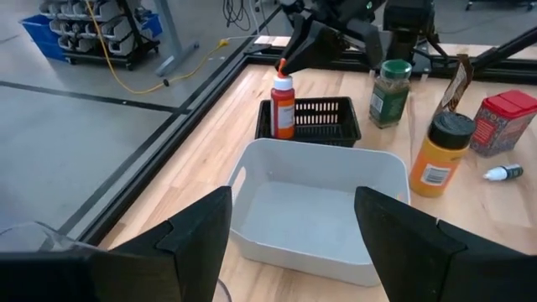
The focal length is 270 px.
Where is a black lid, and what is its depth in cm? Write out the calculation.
Location: (451, 128)
Edges: (443, 147), (458, 113)
Size in the image = sqrt((458 - 443)^2 + (147 - 113)^2) = 37 px
Actual size ≈ 4.5 cm
Distance from the camera = focal length * actual size / size in the image = 270 * 4.5 / 37 = 32.8 cm
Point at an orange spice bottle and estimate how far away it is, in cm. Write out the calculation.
Location: (282, 92)
Edges: (271, 98), (294, 99)
Size in the image = sqrt((294 - 271)^2 + (99 - 98)^2) = 23 px
Actual size ≈ 3.3 cm
Distance from the camera = focal length * actual size / size in the image = 270 * 3.3 / 23 = 38.7 cm
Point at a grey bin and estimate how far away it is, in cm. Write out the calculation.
Location: (295, 233)
Edges: (300, 270), (329, 146)
Size in the image = sqrt((329 - 300)^2 + (270 - 146)^2) = 127 px
Actual size ≈ 15.2 cm
Distance from the camera = focal length * actual size / size in the image = 270 * 15.2 / 127 = 32.3 cm
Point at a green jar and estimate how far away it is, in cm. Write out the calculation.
Location: (392, 83)
Edges: (382, 127), (398, 59)
Size in the image = sqrt((398 - 382)^2 + (127 - 59)^2) = 70 px
Actual size ≈ 11.3 cm
Distance from the camera = focal length * actual size / size in the image = 270 * 11.3 / 70 = 43.6 cm
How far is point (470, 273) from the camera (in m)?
0.053
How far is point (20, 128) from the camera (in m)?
2.114
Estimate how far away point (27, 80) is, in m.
2.720
